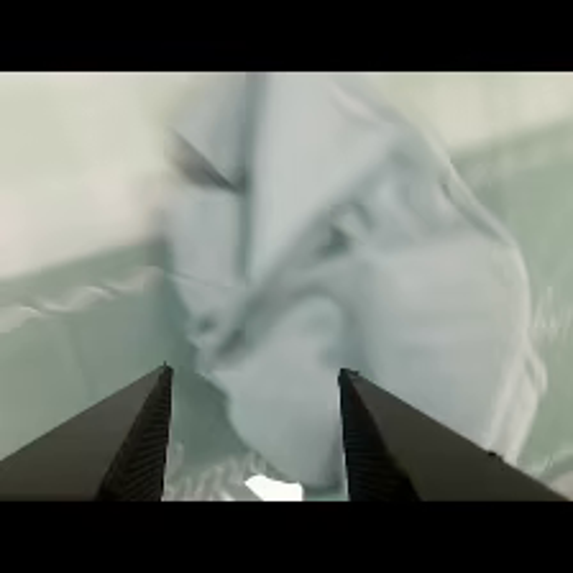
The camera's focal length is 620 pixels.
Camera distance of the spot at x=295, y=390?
about 38 centimetres
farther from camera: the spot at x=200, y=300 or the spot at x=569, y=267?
the spot at x=569, y=267
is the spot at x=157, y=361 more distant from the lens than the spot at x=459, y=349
no
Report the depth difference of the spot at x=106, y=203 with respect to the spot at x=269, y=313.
about -5 centimetres
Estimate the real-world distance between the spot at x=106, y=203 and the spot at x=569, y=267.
about 37 centimetres
